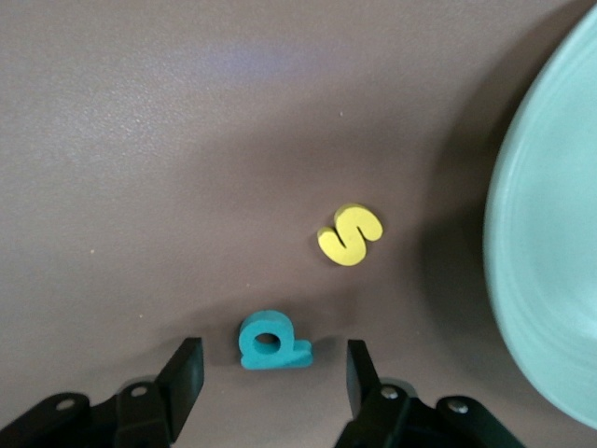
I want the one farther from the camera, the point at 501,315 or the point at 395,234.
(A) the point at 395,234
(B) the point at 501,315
(A)
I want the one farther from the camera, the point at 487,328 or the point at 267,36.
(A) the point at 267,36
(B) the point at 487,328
(B)
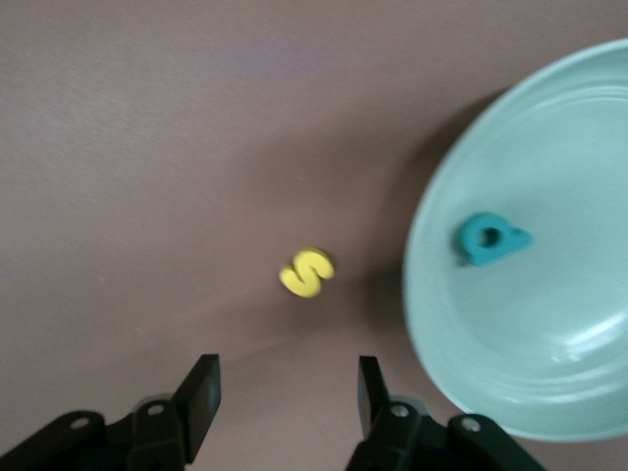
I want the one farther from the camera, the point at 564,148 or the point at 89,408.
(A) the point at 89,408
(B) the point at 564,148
(A)
